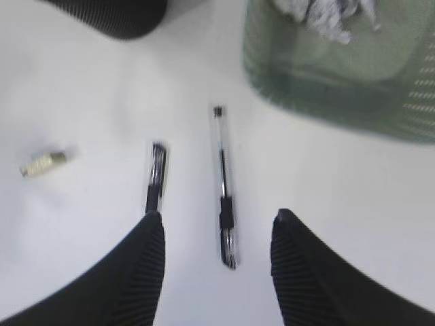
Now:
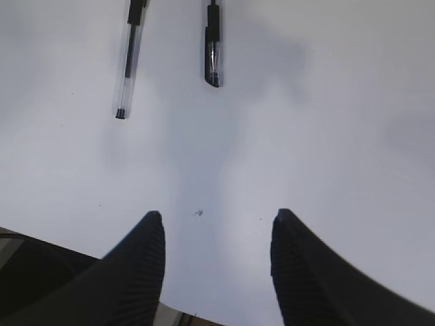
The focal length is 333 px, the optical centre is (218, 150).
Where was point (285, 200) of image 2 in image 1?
out of view
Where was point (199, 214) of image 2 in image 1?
out of view
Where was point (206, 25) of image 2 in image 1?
[220, 211]
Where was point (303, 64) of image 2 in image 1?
hidden
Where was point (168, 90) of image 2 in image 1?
[187, 270]
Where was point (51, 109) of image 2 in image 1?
hidden
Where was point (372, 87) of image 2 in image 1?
[388, 265]
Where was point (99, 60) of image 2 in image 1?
hidden
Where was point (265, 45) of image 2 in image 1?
hidden
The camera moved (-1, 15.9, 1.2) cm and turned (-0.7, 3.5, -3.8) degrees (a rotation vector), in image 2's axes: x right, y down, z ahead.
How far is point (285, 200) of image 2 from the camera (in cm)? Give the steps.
Same point in image 1: out of view, so can't triangulate
Estimated depth ≈ 30.2 cm
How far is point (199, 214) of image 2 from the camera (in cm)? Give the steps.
Same point in image 1: out of view, so can't triangulate
Estimated depth ≈ 30.8 cm
